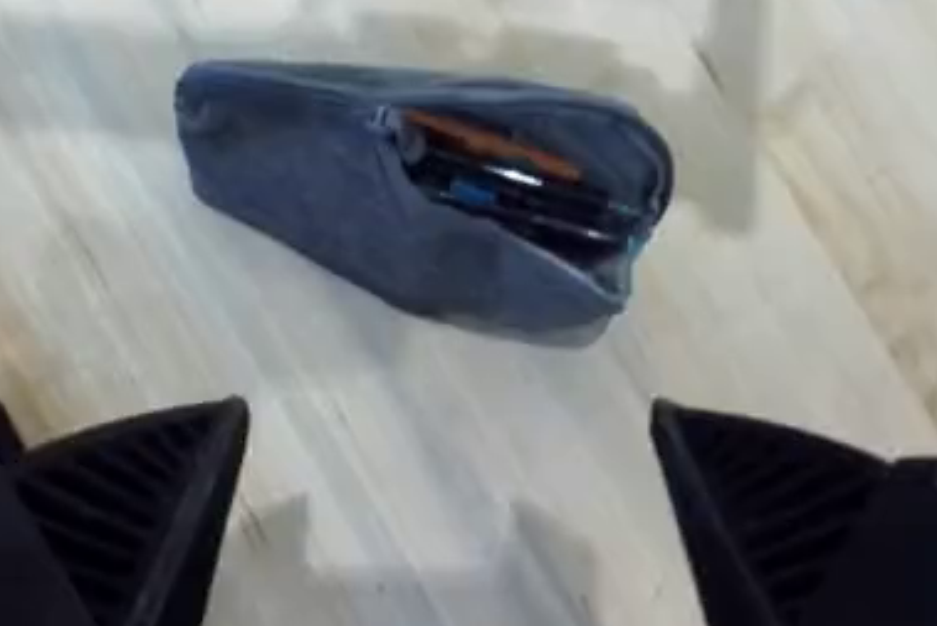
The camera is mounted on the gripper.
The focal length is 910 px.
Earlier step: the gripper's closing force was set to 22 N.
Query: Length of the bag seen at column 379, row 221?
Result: 22.8 cm
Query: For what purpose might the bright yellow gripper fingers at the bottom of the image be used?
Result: The gripper fingers are black, not yellow.
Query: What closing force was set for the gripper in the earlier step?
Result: 22 N
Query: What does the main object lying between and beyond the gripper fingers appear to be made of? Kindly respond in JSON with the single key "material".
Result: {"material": "fabric"}
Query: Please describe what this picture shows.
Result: A partly open blue-grey zippered pouch holding several slender, pen-like items lies on a pale, wood-patterned surface, with two black gripper fingers visible in the lower corners.
